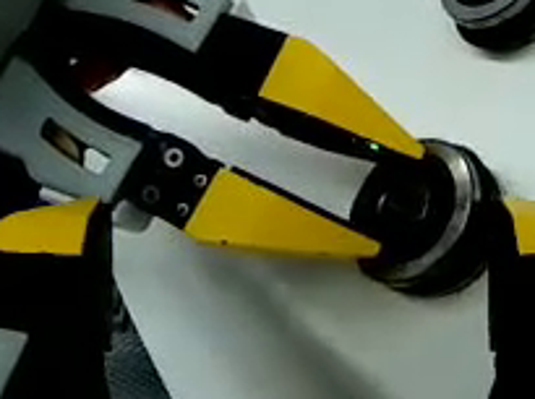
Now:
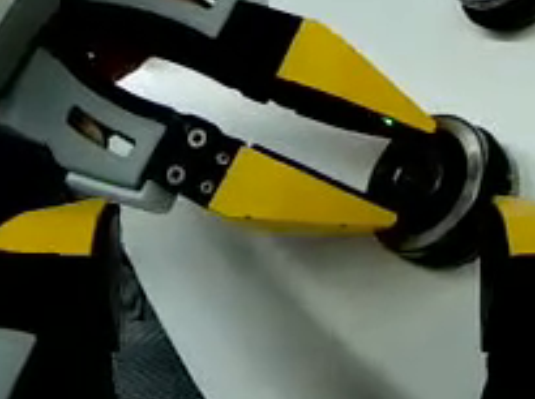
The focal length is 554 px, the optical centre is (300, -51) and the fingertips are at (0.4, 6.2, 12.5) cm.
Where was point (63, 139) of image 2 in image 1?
[37, 152]
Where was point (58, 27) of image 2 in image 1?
[37, 35]
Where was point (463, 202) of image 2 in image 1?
[451, 231]
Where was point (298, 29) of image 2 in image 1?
[282, 46]
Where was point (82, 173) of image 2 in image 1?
[55, 188]
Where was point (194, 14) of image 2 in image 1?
[175, 26]
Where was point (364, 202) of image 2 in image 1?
[346, 230]
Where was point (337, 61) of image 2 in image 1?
[322, 81]
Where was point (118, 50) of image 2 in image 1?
[97, 61]
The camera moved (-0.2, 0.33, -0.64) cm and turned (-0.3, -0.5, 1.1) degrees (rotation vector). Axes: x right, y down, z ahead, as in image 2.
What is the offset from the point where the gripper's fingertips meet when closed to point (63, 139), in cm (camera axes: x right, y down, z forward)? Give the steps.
Match in image 1: (37, 152)
Lens distortion: too large to triangulate
Depth by eye ≈ 14.7 cm
Right of the camera ≈ -7.0 cm
Down from the camera ≈ 5.7 cm
From the fingertips = (right, down, depth) - fingertips = (-7.0, 5.7, 14.7) - (0.4, 6.2, 12.5) = (-7.4, -0.5, 2.2) cm
Would the fingertips close on that exact spot? no
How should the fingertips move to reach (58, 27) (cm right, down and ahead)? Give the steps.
Match in image 1: (37, 35)
Lens distortion: too large to triangulate
Depth by eye ≈ 16.8 cm
Right of the camera ≈ -7.9 cm
Down from the camera ≈ 2.6 cm
From the fingertips = (right, down, depth) - fingertips = (-7.9, 2.6, 16.8) - (0.4, 6.2, 12.5) = (-8.3, -3.6, 4.3) cm
Would the fingertips close on that exact spot? no
